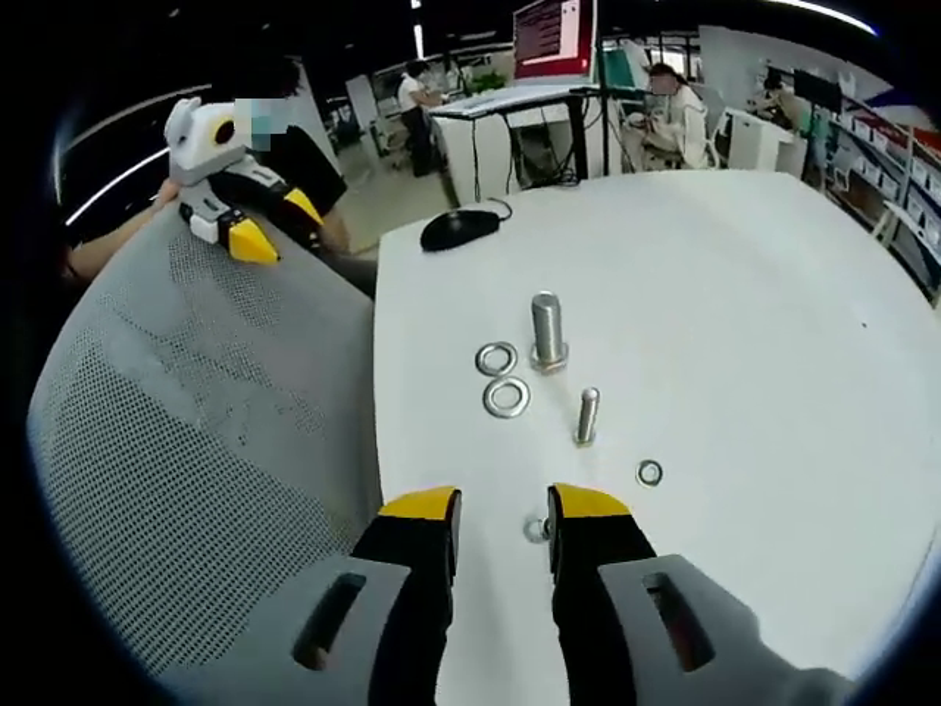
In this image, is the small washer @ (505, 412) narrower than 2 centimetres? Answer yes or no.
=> No
